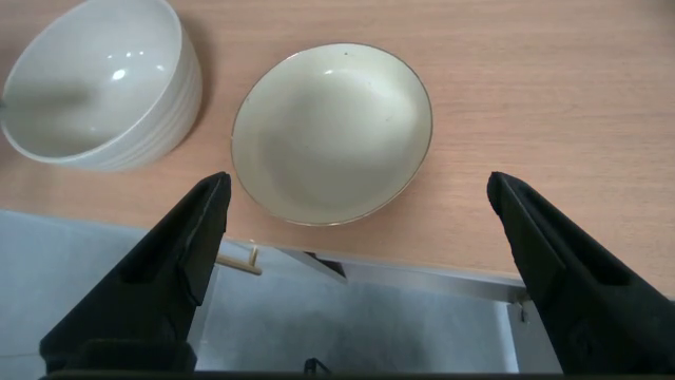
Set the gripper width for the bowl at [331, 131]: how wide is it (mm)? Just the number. 158
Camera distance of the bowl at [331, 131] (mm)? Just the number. 288
